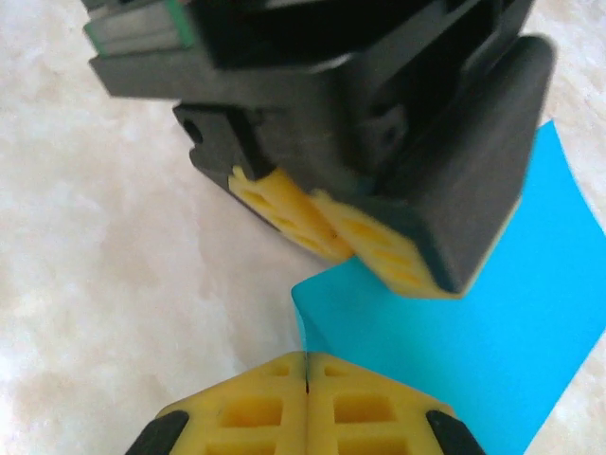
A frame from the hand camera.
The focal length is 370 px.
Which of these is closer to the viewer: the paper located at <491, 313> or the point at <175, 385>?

the point at <175, 385>

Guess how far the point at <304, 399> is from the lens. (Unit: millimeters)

68 mm

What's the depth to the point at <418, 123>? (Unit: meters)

0.060 m

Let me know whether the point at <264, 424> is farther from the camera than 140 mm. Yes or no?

no

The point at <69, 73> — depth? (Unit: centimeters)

14.3 cm

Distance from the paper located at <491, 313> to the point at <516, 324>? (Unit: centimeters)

1.3 cm

